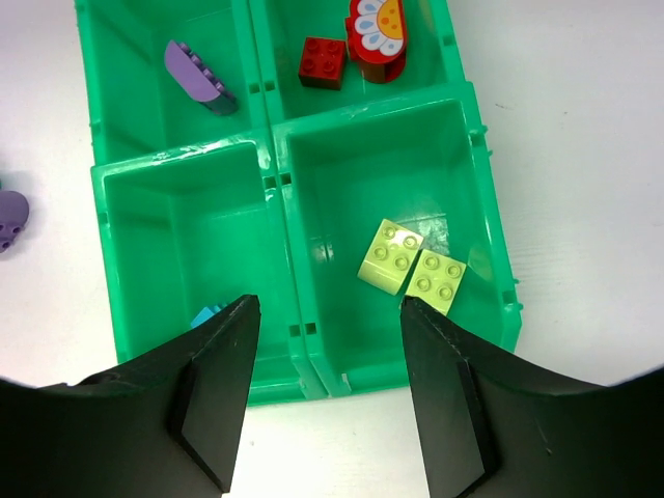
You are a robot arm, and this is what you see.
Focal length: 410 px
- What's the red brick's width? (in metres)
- I'd say 0.033 m.
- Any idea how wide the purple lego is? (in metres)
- Looks like 0.025 m.
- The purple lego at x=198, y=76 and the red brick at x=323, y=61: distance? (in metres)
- 0.095 m or so.
